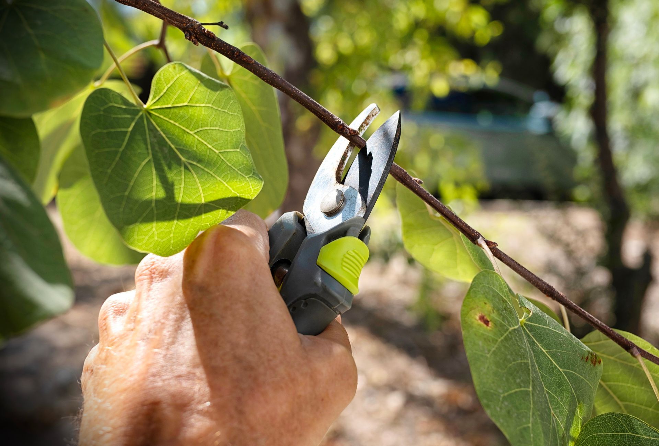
depth from camera for the shear blade at (331,181)
Answer:
32.1 centimeters
Please report the distance between the lens and the gray handle at (305,274).
Answer:
28.4 centimeters
Taking depth into account, what's the distance between the gray handle at (305,274) and the green leaf at (169,158)?
Answer:
7.1 centimeters
what depth is the green leaf at (169,158) at
Answer:
26.1 centimeters
Which is closest to the camera between pixel (37,281) and pixel (181,286)?
Answer:
pixel (37,281)
How far from the shear blade at (331,181) is pixel (37,281)?
Answer:
15.1 centimeters
